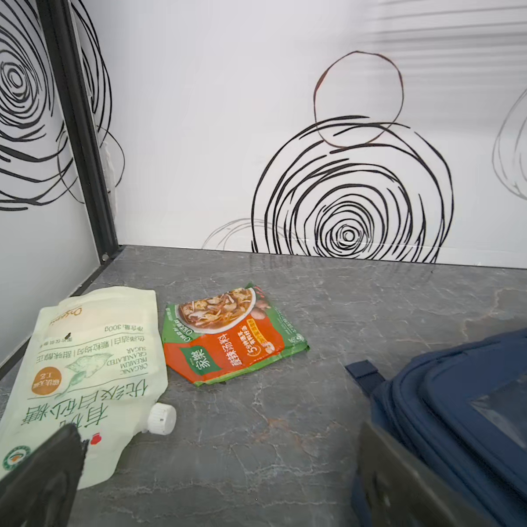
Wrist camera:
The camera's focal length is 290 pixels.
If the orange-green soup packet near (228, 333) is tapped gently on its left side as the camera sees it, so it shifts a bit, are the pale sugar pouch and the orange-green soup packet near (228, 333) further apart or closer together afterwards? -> further apart
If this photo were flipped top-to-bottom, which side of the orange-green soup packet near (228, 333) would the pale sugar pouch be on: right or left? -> left
